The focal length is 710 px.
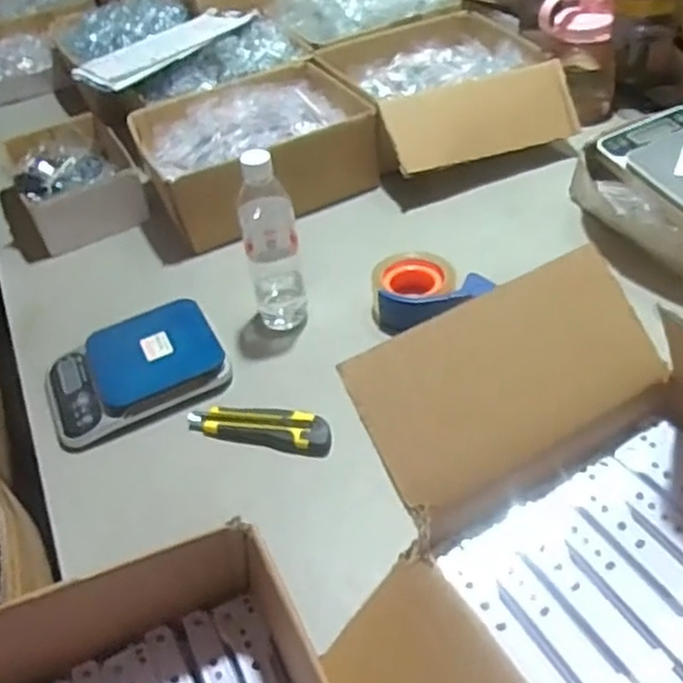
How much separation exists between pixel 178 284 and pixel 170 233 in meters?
0.12

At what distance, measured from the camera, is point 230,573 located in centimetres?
53.3

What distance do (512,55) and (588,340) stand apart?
0.83 m

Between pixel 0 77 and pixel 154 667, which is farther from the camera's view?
pixel 0 77

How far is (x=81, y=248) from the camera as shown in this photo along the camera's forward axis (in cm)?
105.5

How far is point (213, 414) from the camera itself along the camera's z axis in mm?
775

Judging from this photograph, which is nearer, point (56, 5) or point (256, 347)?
point (256, 347)

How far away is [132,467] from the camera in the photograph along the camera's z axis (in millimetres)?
742

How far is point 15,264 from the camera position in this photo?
102.6 cm

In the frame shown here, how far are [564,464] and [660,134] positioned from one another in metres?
0.58

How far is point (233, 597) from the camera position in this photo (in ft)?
1.84

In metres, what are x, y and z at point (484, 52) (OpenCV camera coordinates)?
(0.255, -0.516, 1.242)

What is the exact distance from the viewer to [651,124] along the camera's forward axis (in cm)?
93.9

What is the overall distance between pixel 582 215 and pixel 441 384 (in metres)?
0.59

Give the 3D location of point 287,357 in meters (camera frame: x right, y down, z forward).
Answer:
(-0.065, 0.018, 0.849)

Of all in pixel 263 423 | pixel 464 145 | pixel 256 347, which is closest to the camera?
pixel 263 423

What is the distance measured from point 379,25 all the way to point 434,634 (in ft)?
3.71

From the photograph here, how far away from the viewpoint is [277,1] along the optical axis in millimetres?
1330

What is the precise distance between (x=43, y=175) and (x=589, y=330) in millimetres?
822

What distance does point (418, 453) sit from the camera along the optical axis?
0.49m

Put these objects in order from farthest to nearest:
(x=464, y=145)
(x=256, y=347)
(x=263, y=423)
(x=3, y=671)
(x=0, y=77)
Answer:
1. (x=0, y=77)
2. (x=464, y=145)
3. (x=256, y=347)
4. (x=263, y=423)
5. (x=3, y=671)

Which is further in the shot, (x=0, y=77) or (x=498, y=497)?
(x=0, y=77)

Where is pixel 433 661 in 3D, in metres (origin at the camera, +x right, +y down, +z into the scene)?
(0.055, 0.191, 0.438)
